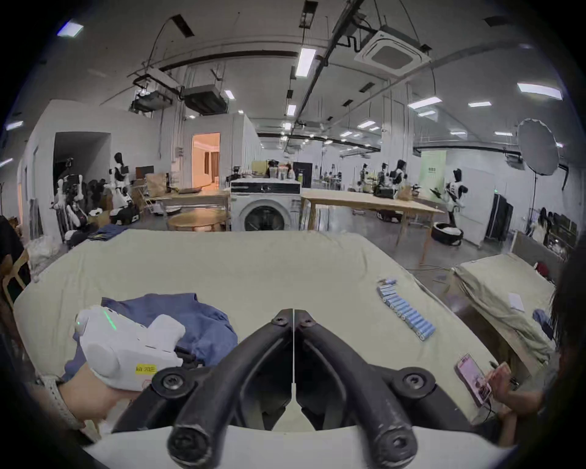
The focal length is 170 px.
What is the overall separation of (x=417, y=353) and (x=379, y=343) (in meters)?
0.112

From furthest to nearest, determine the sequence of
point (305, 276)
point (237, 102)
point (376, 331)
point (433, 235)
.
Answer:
point (237, 102) > point (433, 235) > point (305, 276) > point (376, 331)

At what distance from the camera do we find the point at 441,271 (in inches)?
65.06

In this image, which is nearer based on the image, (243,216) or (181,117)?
(243,216)

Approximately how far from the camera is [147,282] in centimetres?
46.1

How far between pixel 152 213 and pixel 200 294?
4.393 m

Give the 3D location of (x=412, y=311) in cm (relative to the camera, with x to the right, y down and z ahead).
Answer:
(37.0, 24.0, 42.2)

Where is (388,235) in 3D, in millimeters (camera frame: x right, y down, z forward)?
(1781, 11, 2926)

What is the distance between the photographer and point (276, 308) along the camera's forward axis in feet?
1.489

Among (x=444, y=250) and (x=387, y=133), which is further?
(x=387, y=133)

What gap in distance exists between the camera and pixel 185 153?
508.1 centimetres

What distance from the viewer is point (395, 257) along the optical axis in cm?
204.6

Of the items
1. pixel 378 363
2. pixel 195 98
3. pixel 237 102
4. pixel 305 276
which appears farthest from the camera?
pixel 237 102

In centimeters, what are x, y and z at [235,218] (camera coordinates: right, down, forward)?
(-48.7, -13.4, 141.0)

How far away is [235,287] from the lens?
527 millimetres

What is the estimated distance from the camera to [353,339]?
35.9cm

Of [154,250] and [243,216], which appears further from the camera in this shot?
[243,216]

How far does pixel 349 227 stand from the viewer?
331.4 centimetres

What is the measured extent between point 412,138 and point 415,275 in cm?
607.8

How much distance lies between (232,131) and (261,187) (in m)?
5.362

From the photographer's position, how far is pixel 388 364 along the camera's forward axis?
27.8 centimetres

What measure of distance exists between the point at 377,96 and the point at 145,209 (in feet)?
28.017

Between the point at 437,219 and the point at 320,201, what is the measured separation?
3.947 meters
